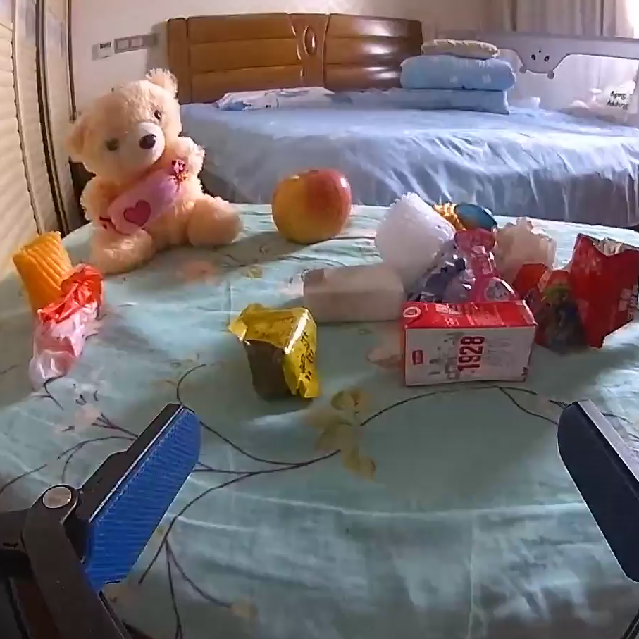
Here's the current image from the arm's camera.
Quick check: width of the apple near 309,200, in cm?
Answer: about 9.1 cm
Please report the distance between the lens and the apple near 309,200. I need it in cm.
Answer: about 46.0 cm
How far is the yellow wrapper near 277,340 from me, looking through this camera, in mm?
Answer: about 254 mm
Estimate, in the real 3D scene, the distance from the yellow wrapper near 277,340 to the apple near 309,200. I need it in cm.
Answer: about 24.0 cm
